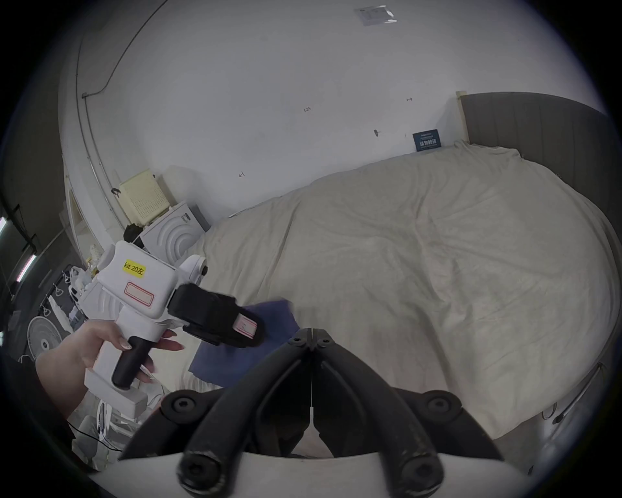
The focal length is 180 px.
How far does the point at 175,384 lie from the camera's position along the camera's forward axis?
287mm

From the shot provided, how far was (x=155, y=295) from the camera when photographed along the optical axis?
0.14 m

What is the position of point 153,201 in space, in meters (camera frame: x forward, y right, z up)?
(1.237, -1.436, 0.432)

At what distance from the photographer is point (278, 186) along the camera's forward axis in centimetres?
126.8

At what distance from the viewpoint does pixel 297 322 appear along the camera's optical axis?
325 mm

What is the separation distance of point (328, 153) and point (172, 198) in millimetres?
1634

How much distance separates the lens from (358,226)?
0.48 m

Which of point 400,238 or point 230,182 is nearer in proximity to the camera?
point 400,238

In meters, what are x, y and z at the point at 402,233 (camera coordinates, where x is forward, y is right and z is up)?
(0.384, 0.208, 0.036)

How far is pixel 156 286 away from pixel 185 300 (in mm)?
39

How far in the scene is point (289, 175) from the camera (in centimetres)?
120.5

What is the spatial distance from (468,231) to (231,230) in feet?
3.48

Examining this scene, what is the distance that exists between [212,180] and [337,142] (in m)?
1.04

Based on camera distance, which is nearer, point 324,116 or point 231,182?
point 324,116

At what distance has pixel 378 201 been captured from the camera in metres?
0.55

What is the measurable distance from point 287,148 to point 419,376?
127.0cm

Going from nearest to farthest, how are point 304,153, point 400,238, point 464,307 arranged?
point 464,307 < point 400,238 < point 304,153

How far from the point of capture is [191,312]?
154 millimetres

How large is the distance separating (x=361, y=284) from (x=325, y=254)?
14.0 centimetres

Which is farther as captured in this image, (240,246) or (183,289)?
(240,246)

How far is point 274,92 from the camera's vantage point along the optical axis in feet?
2.85

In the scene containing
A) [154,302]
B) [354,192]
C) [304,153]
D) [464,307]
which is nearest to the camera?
[154,302]

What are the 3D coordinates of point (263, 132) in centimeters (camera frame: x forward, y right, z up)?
(104.7, -31.3, 78.0)
